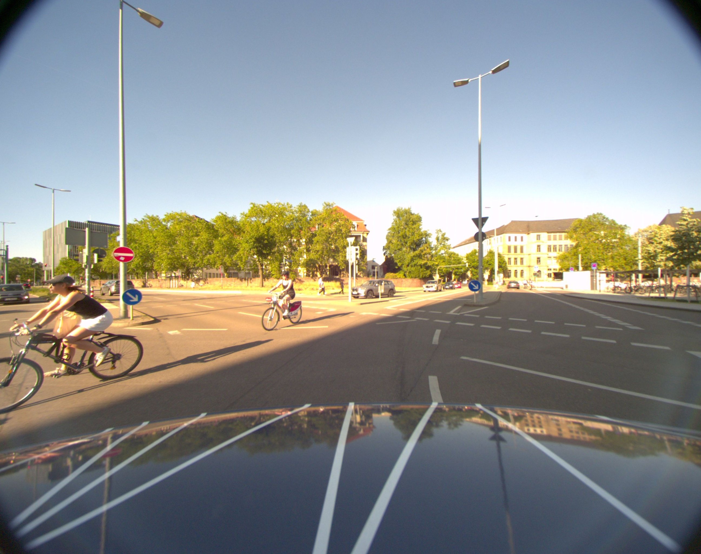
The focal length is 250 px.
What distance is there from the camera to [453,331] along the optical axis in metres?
7.33

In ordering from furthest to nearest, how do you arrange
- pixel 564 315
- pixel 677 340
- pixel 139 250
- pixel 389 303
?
1. pixel 139 250
2. pixel 389 303
3. pixel 564 315
4. pixel 677 340

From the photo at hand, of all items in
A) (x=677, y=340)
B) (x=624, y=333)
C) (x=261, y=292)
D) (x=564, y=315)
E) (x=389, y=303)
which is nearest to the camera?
(x=677, y=340)

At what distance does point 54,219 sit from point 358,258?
3736cm

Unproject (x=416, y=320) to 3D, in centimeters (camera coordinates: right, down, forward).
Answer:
(241, 150, 912)

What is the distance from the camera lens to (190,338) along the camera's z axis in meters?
6.95

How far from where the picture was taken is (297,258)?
166 feet

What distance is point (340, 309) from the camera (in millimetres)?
12186

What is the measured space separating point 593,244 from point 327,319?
9066cm

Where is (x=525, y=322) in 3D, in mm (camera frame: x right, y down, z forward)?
(6027, 1473, 8550)

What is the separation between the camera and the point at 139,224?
2465 inches

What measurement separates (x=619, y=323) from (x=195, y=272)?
8555 cm

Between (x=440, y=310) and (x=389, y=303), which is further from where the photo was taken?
(x=389, y=303)

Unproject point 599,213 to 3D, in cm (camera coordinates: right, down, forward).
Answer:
(7157, -1902, 7118)

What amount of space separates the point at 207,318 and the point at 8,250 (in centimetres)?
5933

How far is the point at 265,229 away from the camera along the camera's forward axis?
116ft

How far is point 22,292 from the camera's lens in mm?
17691

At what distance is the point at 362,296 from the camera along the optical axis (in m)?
20.5

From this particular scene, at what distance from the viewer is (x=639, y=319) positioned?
366 inches

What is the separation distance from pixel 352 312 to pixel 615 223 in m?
92.2

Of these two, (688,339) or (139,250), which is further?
(139,250)

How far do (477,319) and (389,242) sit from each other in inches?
2633
